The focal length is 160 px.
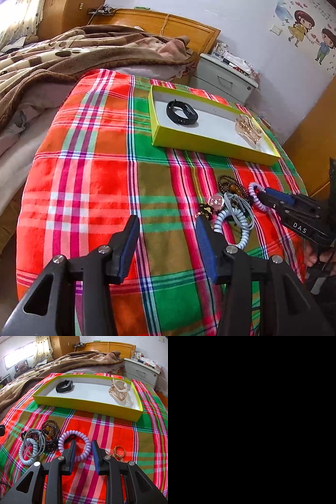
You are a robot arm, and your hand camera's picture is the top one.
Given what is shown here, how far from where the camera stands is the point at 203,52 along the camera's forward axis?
103.7 cm

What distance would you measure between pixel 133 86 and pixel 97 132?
0.176 metres

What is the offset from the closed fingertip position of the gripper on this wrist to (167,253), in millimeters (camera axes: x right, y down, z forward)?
(1, 38, 6)

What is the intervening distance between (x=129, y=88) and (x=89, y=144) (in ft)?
0.620

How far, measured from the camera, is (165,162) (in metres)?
0.205

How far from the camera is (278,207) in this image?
179 mm

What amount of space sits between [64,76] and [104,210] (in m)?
0.398

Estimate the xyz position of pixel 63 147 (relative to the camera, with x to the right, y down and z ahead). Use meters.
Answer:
(-0.130, -0.027, 0.165)

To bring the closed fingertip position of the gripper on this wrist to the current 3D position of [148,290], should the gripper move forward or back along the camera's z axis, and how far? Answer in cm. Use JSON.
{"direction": "back", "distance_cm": 2.3}

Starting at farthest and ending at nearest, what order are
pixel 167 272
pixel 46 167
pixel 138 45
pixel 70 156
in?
pixel 138 45 > pixel 70 156 > pixel 46 167 > pixel 167 272

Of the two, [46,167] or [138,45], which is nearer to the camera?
[46,167]

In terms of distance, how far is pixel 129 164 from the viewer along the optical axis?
0.184 metres

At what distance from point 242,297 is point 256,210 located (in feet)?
0.647

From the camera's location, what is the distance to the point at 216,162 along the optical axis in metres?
0.245

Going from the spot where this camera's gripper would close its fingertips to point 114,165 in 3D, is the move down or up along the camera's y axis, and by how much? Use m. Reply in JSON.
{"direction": "up", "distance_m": 0.046}

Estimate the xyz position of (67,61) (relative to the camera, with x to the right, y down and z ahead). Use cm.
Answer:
(-30.3, -33.3, 33.0)

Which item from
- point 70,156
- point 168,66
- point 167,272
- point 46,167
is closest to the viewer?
point 167,272

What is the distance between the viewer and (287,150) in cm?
115.5

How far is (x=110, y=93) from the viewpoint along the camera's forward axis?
0.881 feet

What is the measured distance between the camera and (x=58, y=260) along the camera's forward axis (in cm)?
5.8

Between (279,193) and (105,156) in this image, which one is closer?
(105,156)

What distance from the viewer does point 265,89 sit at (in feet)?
3.585

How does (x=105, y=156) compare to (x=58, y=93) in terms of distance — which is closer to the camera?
(x=105, y=156)

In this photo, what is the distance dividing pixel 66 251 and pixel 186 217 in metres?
0.127

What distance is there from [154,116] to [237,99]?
89.6 centimetres

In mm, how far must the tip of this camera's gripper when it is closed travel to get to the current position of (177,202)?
49

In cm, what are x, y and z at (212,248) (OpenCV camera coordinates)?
(2.5, 4.4, 7.7)
